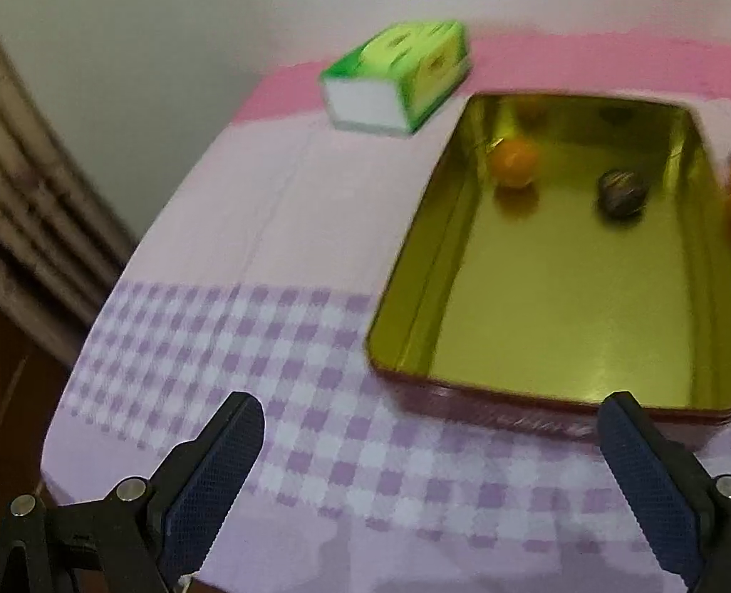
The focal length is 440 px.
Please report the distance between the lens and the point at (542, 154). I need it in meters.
0.31 metres

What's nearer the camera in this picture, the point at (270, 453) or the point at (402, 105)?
the point at (270, 453)

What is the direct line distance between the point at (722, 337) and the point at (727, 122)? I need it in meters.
0.25 metres

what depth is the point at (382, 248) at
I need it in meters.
0.30 metres

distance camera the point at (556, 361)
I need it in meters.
0.21 metres

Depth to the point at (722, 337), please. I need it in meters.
0.17 metres

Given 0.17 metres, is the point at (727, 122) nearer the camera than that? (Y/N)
N

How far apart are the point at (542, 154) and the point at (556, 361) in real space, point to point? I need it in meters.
0.18 metres

